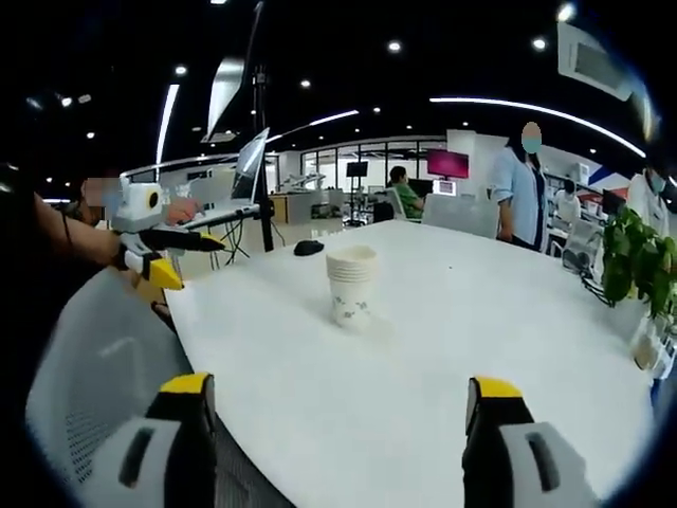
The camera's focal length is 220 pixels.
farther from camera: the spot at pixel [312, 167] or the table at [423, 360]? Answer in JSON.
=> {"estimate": "spot at pixel [312, 167]"}
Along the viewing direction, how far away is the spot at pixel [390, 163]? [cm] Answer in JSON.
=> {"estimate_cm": 492.7}
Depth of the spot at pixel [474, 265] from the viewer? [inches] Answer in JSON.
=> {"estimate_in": 23.2}
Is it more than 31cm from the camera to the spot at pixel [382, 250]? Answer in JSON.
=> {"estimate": true}
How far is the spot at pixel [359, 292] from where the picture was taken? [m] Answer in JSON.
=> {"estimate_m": 0.303}
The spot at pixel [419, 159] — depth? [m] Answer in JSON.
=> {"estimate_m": 4.555}
